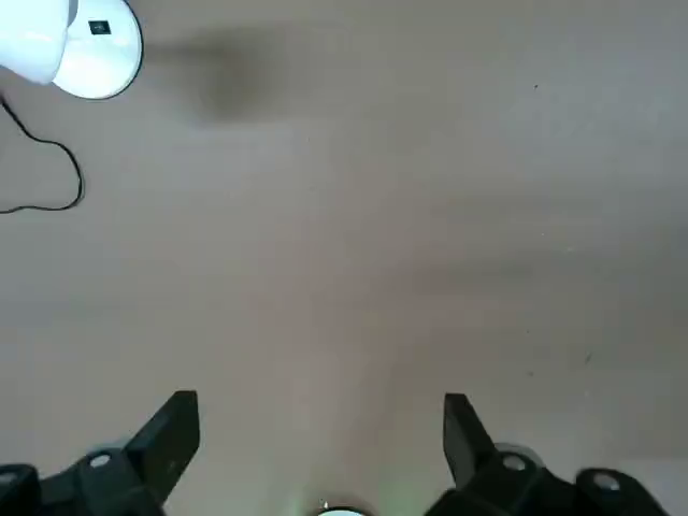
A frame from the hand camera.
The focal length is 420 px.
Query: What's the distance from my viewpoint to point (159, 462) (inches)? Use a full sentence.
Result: Looking through the camera, point (159, 462) is about 4.4 inches away.
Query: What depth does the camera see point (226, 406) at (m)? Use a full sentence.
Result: In camera coordinates, point (226, 406) has a depth of 0.657 meters.
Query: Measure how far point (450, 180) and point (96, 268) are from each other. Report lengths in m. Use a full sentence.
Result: The direct distance between point (450, 180) and point (96, 268) works out to 0.526 meters.
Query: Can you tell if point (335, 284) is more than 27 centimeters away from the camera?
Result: yes
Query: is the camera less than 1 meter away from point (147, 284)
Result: yes
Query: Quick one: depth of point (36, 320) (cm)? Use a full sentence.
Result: Point (36, 320) sits 63.4 centimeters from the camera.
